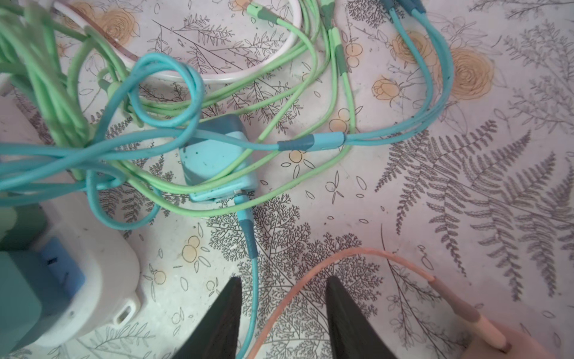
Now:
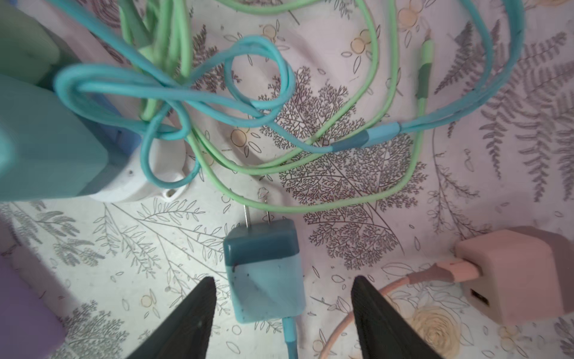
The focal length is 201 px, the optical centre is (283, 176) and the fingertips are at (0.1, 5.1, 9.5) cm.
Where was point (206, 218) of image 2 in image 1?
[156, 342]
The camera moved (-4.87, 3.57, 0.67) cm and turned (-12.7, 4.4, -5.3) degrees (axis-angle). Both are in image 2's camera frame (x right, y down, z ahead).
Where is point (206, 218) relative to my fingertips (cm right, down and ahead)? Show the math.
Match in image 1: (156, 342)
Lens distortion: small
Without the rotation = (156, 342) rotated by (12.7, -4.4, 5.3) degrees = (141, 273)
Parallax in x = 141 - 206 = -65 px
Pixels from centre = 141 - 283 = -142 px
Depth = (focal length × move right - pixels from centre × move ahead) / parallax = (201 × (-4.87) - (-142) × 0.67) / (-65) = (-978.87 - (-95.14)) / (-65) = -883.73 / (-65) = 13.6 cm
Right of the camera ≈ -5.2 cm
Down from the camera ≈ 2.6 cm
Offset = (right, down, depth) - fingertips = (-5.2, 2.6, 13.6) - (0.1, 5.1, 9.5) = (-5.3, -2.5, 4.1) cm
Between the fingers? no
